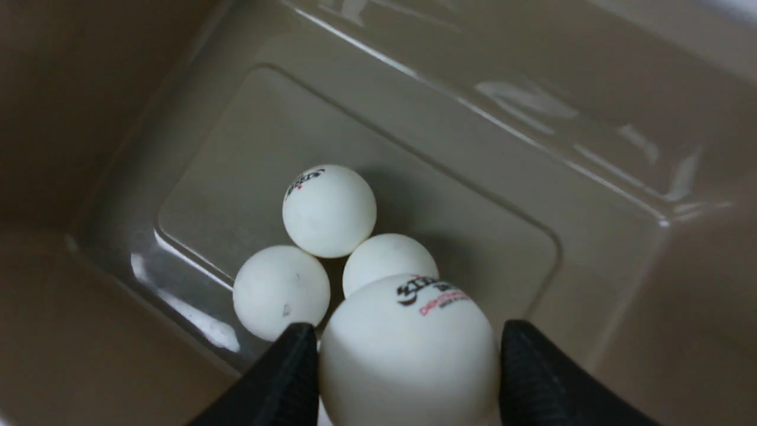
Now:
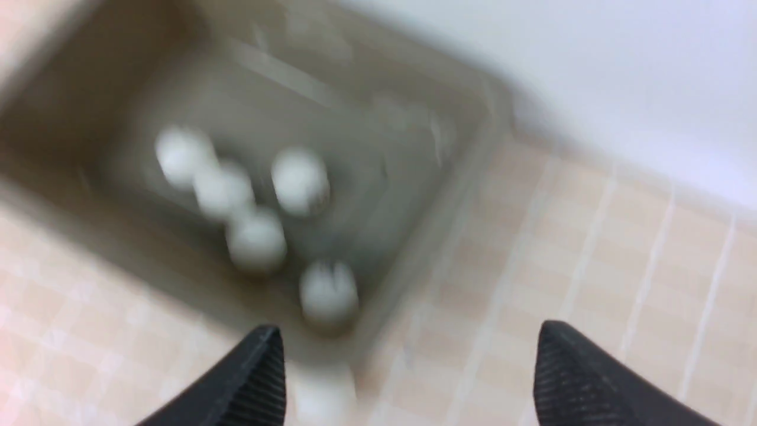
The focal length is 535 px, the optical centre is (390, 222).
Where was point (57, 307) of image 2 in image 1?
out of view
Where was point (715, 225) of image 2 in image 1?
out of view
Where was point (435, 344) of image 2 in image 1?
out of view
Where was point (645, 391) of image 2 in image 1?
on the gripper
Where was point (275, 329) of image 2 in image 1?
on the gripper
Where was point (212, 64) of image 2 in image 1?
[276, 81]
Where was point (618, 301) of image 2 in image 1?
out of view
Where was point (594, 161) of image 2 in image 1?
out of view
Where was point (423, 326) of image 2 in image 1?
out of view
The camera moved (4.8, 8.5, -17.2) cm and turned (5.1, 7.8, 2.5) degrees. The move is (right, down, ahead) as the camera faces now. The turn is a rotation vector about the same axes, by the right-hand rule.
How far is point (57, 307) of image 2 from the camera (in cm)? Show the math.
Match in image 1: out of view, so can't triangulate
Estimated depth ≈ 38.9 cm
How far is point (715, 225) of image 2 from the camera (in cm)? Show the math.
Match in image 1: out of view, so can't triangulate
Estimated depth ≈ 40.1 cm
